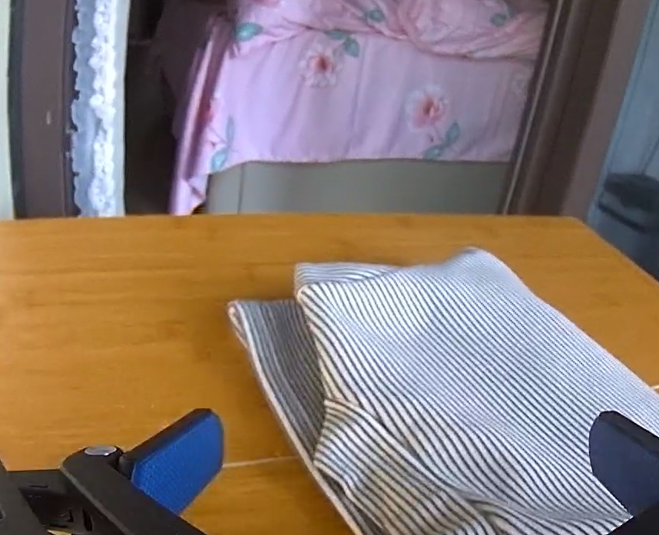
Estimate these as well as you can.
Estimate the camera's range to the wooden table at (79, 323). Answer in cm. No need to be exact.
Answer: 34 centimeters.
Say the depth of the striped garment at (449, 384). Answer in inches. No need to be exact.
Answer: 11 inches.
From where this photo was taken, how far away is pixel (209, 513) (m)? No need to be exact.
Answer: 0.24 meters.
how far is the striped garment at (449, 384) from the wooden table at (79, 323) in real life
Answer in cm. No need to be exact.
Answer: 23 centimeters.
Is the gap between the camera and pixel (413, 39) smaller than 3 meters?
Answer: Yes.
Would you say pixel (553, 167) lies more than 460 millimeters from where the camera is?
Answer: Yes.
